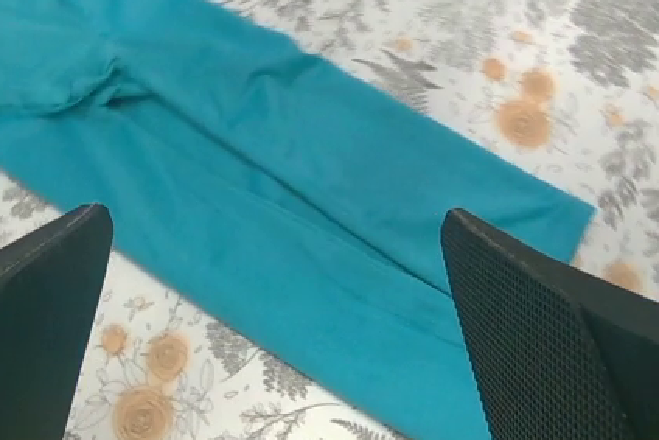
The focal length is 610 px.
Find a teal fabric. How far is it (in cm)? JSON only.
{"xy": [266, 182], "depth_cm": 46.8}
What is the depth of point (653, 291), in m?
0.440
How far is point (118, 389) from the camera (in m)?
0.408
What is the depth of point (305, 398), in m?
0.407
